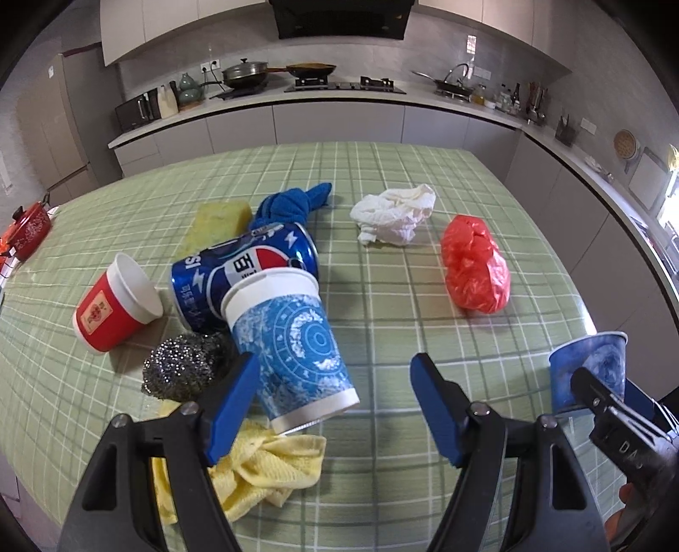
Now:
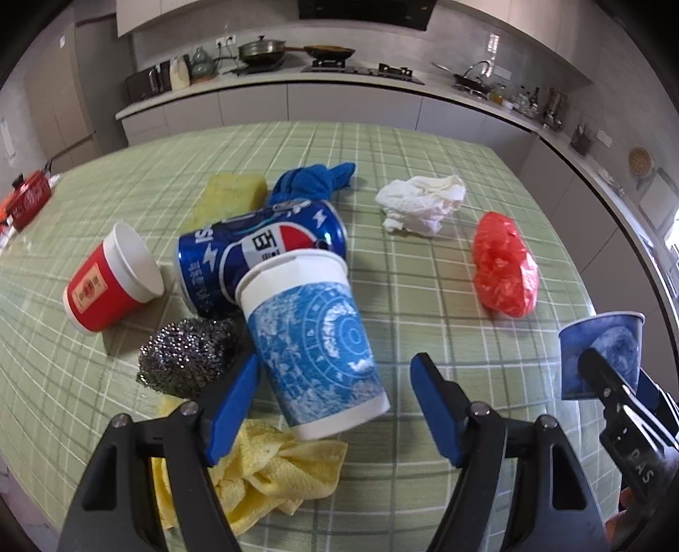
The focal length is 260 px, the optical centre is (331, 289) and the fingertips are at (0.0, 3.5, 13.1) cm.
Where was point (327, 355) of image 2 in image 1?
[294, 356]
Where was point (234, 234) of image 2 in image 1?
[218, 259]
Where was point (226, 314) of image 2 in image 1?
[215, 329]
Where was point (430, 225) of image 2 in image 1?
[402, 234]
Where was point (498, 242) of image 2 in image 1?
[462, 243]
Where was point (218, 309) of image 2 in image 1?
[208, 325]
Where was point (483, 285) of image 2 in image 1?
[452, 285]
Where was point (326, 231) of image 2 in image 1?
[297, 250]
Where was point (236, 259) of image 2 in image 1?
[220, 281]
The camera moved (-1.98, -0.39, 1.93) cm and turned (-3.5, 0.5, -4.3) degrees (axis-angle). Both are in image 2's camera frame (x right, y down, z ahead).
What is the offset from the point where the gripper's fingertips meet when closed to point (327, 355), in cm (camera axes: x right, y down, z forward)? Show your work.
Same point in image 1: (294, 356)
Lens distortion: small
Without the rotation = (294, 356) rotated by (3.5, -0.5, 4.3) degrees = (288, 336)
Parallax in x = 288 - 327 = -39 px
Pixels from centre = 288 - 331 = -43 px
Depth = (focal length · move right - pixels from centre · move ahead) / parallax = (260 · (-1.98) - (-43) · 1.93) / (-39) = (-514.8 - (-82.99)) / (-39) = -431.81 / (-39) = 11.1 cm
Right of the camera = (x - centre x) · depth / focal length = (327 - 331) · 11.1 / 260 = -0.2 cm
Down from the camera = (y - centre y) · depth / focal length = (355 - 289) · 11.1 / 260 = 2.8 cm
From the fingertips = (right, down, depth) - fingertips = (-0.2, 2.8, 11.1) - (0.0, 3.5, 13.1) = (-0.2, -0.7, -2.0) cm
Would the fingertips close on that exact spot? maybe
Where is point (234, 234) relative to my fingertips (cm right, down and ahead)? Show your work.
Same point in image 1: (218, 259)
Lens distortion: too large to triangulate
Depth by eye ≈ 14.7 cm
Right of the camera ≈ -5.9 cm
Down from the camera ≈ -3.3 cm
From the fingertips = (right, down, depth) - fingertips = (-5.9, -3.3, 14.7) - (0.0, 3.5, 13.1) = (-5.9, -6.8, 1.6) cm
Would the fingertips close on that exact spot? no
